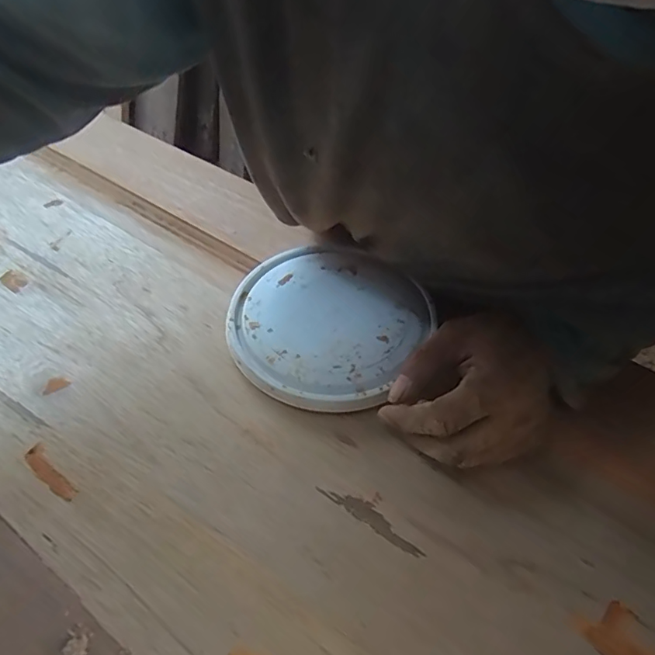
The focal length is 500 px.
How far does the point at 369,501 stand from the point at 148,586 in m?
0.144

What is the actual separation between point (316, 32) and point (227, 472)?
10.71 inches

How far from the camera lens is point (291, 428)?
0.370 m

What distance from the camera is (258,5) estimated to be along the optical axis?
243 mm

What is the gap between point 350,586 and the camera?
0.972 ft

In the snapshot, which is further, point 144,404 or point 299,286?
point 299,286

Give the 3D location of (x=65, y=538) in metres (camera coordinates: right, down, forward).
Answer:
(-0.163, 0.132, 0.311)

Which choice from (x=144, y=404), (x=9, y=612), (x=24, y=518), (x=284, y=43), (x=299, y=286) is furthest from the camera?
(x=299, y=286)

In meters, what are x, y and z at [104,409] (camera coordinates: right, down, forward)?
(-0.168, 0.062, 0.376)

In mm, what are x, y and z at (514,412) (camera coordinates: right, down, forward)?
(118, 54, 316)

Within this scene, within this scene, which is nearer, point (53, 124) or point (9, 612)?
point (9, 612)

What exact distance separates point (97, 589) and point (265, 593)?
0.098 metres

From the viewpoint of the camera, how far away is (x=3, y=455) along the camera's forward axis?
345mm

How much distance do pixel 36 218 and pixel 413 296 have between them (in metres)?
0.400

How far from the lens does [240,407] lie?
0.380 meters

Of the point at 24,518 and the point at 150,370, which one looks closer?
the point at 24,518

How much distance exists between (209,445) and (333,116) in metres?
0.236

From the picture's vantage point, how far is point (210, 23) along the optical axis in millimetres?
269

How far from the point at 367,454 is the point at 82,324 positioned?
0.265 meters

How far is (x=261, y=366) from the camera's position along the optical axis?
38.3 cm

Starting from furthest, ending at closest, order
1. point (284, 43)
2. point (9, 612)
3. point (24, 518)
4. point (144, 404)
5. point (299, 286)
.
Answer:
point (299, 286) → point (144, 404) → point (24, 518) → point (9, 612) → point (284, 43)

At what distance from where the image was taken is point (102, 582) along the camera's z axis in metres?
0.296

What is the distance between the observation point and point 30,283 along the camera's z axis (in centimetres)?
45.8
